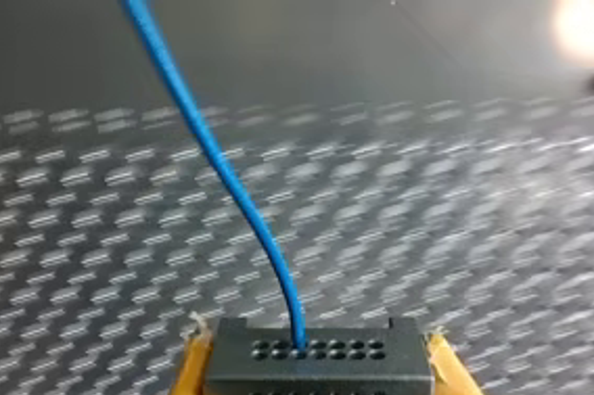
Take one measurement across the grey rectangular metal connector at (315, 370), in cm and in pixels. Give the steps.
Actual size ~ 4.0 cm
Edge pixels: (208, 370), (429, 370)
Apparent size = 429 - 208 = 221 px
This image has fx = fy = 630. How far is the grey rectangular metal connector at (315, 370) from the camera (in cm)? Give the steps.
Distance = focal length * actual size / apparent size = 630 * 4.0 / 221 = 11.4 cm
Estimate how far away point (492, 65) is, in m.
0.255
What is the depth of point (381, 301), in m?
0.302
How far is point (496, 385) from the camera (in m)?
0.319
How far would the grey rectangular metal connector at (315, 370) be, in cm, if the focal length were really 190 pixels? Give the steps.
Distance = focal length * actual size / apparent size = 190 * 4.0 / 221 = 3.4 cm
